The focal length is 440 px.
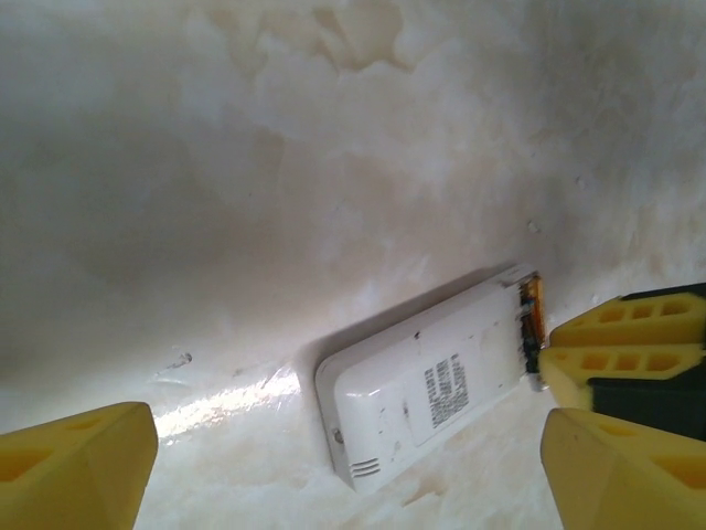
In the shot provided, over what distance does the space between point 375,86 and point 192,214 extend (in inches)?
3.26

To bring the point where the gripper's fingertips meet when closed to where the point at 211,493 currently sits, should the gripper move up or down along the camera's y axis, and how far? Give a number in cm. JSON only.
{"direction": "down", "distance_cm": 3.8}

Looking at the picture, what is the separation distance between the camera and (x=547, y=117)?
0.726ft

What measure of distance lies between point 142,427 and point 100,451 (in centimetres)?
1.4

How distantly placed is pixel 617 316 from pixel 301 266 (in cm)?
14.5

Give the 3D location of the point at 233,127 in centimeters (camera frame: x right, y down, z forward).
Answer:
(-3.4, -4.3, 13.2)

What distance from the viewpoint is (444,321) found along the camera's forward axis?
0.172 metres

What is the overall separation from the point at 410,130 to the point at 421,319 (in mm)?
75

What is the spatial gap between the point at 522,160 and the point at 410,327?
0.108 m

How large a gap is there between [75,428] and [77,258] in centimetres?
5.2

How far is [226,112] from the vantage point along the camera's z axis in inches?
5.15

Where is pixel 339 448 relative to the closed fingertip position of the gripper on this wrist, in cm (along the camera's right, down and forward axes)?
(-0.3, 3.0, 6.0)

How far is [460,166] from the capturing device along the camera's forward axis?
0.189m

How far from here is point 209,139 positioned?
0.422 feet

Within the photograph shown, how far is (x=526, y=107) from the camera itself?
0.211 m

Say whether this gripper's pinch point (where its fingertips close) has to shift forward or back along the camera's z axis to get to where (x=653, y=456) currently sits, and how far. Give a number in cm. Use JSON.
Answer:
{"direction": "back", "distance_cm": 2.4}

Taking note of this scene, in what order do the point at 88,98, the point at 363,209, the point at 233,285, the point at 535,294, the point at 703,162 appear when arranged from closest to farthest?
1. the point at 88,98
2. the point at 233,285
3. the point at 363,209
4. the point at 535,294
5. the point at 703,162

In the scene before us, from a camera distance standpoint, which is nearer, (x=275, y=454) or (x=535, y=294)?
(x=275, y=454)

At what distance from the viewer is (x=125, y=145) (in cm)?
11.7

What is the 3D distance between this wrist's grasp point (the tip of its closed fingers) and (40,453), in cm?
5.6

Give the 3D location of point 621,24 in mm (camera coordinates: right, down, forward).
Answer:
(163, -144, 253)

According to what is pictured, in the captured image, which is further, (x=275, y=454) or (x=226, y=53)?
(x=275, y=454)

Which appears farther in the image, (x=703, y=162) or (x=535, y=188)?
(x=703, y=162)

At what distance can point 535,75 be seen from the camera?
0.697 ft

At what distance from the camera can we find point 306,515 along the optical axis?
16.1 centimetres

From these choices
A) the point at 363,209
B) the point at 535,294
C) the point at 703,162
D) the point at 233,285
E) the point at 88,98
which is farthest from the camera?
the point at 703,162

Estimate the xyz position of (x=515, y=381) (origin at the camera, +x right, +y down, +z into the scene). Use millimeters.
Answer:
(78, 52, 199)
